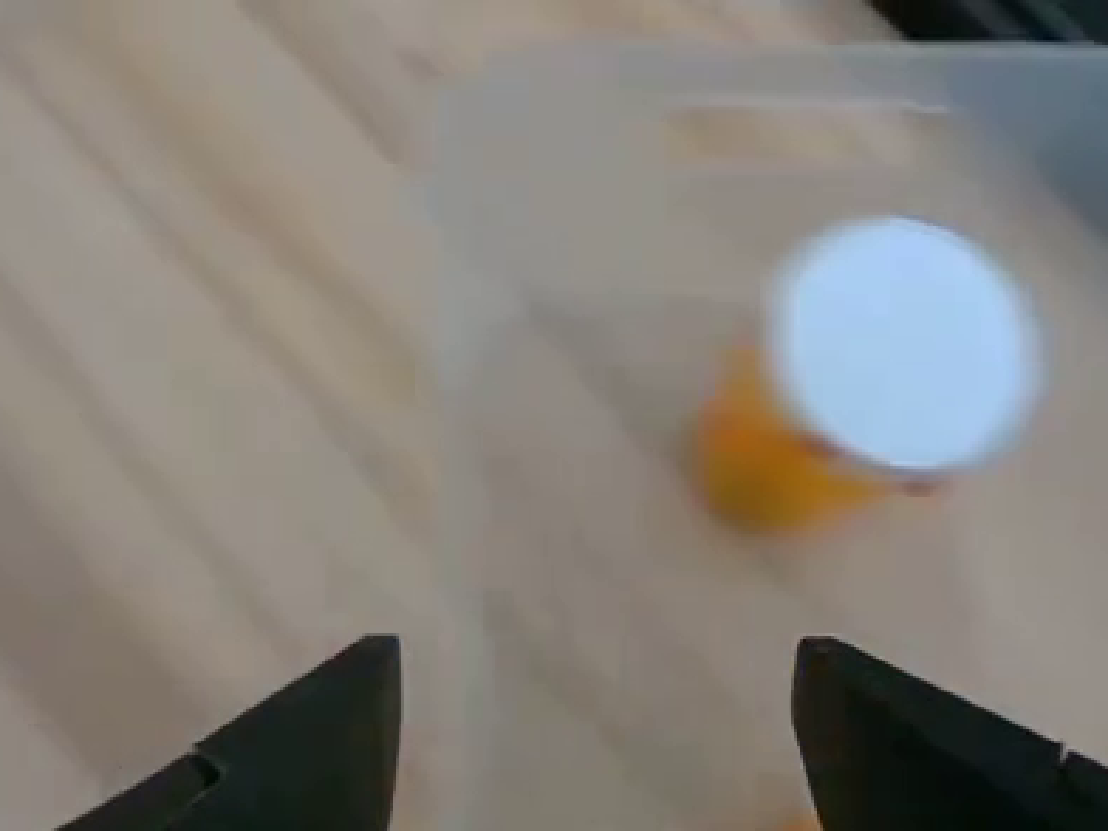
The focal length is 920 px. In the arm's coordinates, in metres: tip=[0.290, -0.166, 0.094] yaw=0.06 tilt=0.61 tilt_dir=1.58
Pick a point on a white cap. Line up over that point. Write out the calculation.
White cap: pixel (903, 326)
Spot straight below the gripper: (556, 705)
Gap right in the picture ≈ 0.054 m
Gap up in the picture ≈ 0.060 m
Picture right, in the arm's axes = (cos(yaw), sin(yaw)) = (cos(0.06), sin(0.06)) = (0.998, 0.060)
Picture up, in the arm's axes = (-sin(yaw), cos(yaw)) = (-0.060, 0.998)
Move = gap right × picture right + gap up × picture up = 0.054 × (0.998, 0.060) + 0.060 × (-0.060, 0.998) = (0.050, 0.063) m
Target = tip + move = (0.290, -0.166) + (0.050, 0.063) = (0.340, -0.103) m
Length of the move = √(0.050² + 0.063²) = 0.080 m
Already lined up (within 0.02 m)? 0.080 ≥ 0.02, so no
